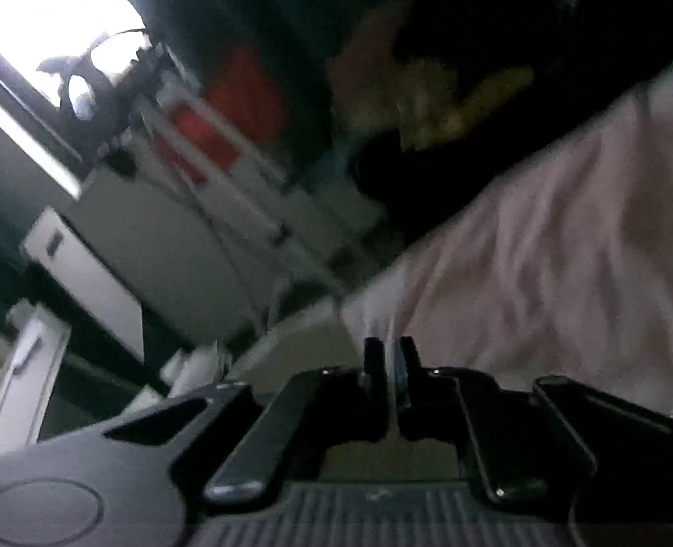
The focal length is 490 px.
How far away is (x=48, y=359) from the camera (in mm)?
1463

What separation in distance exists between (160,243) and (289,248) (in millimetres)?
812

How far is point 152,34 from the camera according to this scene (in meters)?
1.08

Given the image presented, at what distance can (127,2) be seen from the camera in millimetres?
1097

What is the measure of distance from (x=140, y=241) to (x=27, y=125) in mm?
612

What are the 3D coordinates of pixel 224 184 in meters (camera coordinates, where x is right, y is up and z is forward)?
(-0.228, 0.175, 0.954)

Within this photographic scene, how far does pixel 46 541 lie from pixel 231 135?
1.05 m

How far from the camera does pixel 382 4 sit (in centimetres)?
112.2

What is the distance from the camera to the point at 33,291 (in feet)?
5.36

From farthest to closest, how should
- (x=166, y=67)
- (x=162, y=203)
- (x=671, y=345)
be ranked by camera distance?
(x=162, y=203) > (x=166, y=67) > (x=671, y=345)

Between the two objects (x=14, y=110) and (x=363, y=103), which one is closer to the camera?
(x=363, y=103)

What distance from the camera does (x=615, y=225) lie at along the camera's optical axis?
1.011 ft

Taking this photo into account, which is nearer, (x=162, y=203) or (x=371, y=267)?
(x=371, y=267)

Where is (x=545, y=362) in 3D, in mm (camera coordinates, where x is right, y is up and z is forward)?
(139, -62, 303)

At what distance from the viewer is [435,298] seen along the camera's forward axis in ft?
1.28

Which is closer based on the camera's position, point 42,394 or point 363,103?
point 363,103

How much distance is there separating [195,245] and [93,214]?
39.5cm

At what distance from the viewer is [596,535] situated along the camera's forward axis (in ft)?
0.14

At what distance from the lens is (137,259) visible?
1675 millimetres

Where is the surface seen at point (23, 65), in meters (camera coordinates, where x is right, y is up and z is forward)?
(-1.088, 0.674, 1.302)

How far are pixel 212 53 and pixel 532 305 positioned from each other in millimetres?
1147

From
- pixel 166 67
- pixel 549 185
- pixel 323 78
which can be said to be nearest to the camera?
pixel 549 185

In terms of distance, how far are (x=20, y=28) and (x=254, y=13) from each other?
866mm
